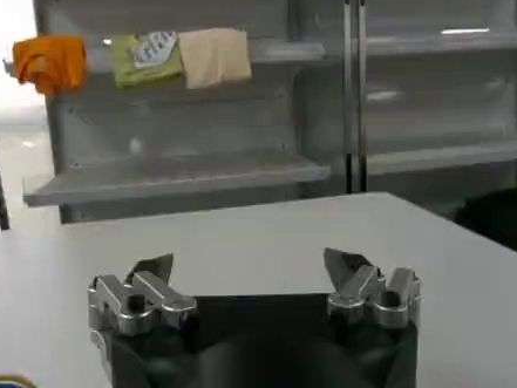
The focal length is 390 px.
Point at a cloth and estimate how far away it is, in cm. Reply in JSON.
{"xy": [215, 47], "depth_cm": 109.5}
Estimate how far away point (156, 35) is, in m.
1.082
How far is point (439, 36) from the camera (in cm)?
121.8
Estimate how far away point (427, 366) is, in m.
0.249
